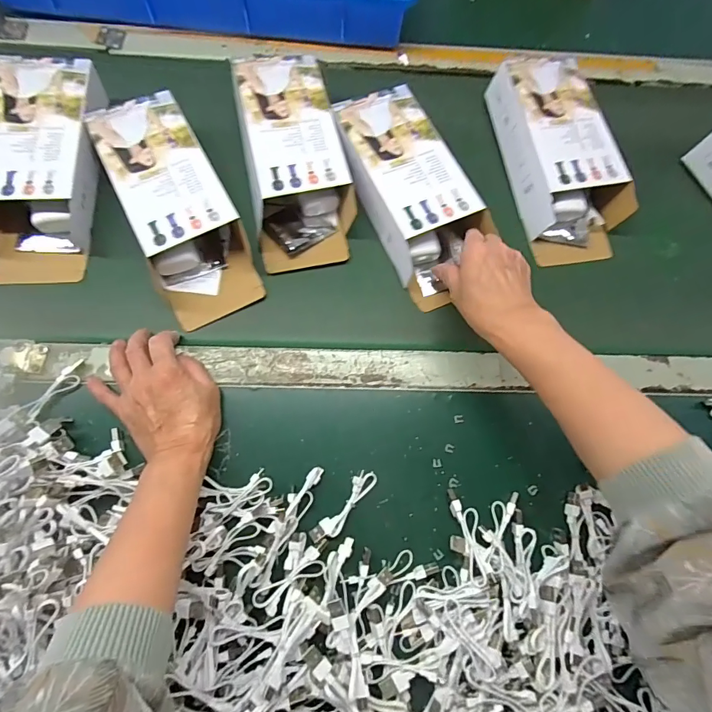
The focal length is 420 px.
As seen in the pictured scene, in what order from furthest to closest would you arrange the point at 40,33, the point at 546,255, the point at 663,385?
1. the point at 40,33
2. the point at 546,255
3. the point at 663,385

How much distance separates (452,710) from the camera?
33.0cm

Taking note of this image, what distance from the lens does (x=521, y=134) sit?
496mm

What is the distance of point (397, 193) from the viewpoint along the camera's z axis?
45.0 cm

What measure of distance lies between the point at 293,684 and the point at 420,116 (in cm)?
56.6

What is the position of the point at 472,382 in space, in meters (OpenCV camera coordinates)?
(0.121, 0.028, 0.439)

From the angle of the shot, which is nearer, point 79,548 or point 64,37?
point 79,548

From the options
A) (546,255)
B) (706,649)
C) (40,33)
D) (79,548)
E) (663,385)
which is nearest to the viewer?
(706,649)

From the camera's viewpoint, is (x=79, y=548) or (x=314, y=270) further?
(x=314, y=270)

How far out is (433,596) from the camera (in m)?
0.362

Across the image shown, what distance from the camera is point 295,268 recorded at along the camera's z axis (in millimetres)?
471

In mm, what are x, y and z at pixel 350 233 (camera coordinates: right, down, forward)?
(-6, -140, 482)

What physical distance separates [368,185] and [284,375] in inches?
8.85

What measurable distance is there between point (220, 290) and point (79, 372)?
158 mm

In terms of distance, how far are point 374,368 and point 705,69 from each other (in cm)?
64.7

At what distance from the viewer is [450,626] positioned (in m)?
0.345

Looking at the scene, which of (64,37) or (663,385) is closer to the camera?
(663,385)

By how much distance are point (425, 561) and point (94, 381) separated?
1.147ft

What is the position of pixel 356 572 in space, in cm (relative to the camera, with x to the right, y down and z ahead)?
(0.0, 18.9, 36.9)

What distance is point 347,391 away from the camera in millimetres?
427

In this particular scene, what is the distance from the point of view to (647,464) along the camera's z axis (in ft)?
0.960

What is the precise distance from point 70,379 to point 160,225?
0.569 ft

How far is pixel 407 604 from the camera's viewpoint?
36.4cm
